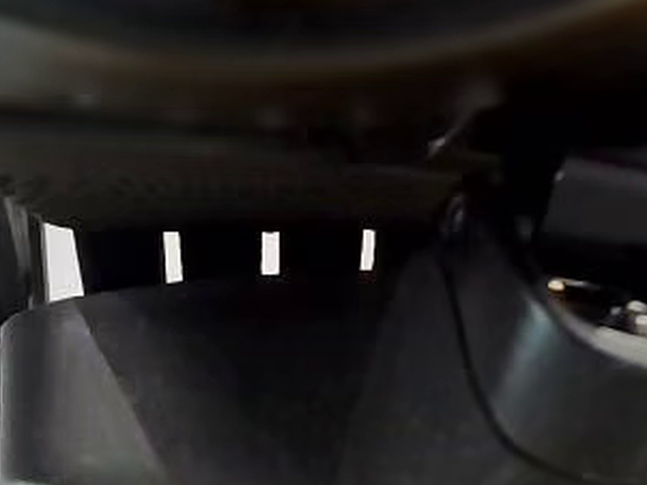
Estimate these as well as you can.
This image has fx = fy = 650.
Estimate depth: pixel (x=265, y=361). 85 mm
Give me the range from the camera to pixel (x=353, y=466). 75 mm
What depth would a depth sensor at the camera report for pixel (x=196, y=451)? 83 mm
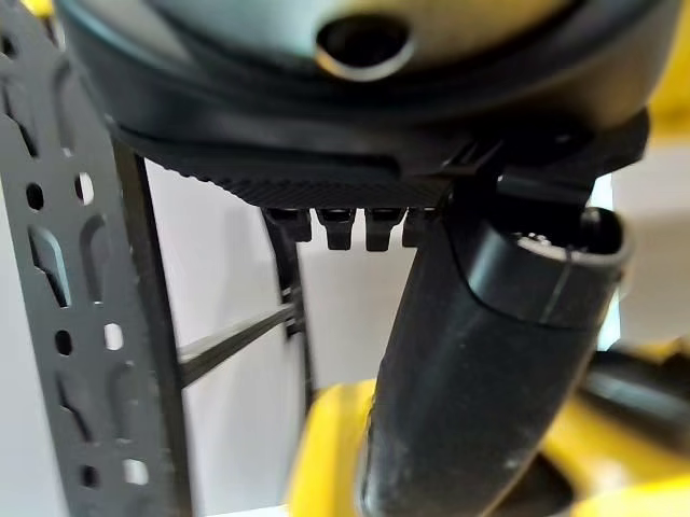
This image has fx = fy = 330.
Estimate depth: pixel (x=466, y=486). 79 mm
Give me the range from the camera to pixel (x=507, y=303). 58 mm
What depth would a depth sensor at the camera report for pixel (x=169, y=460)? 141 mm
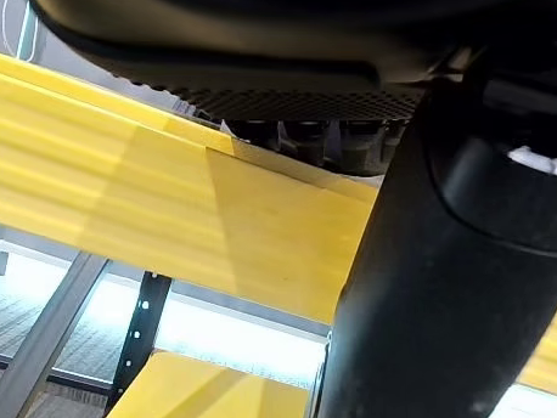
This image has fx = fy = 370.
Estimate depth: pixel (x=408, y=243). 63 mm
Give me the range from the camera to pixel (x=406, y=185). 64 mm
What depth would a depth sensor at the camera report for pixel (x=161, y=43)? 57 mm
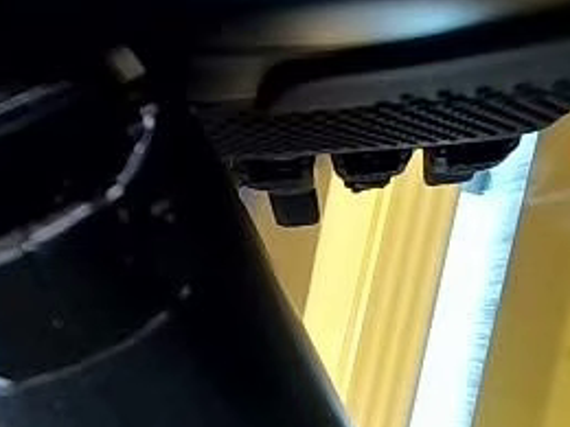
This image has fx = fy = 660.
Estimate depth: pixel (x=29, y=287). 61 mm
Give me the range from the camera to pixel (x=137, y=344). 63 mm
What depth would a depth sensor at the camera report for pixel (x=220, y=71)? 68 mm
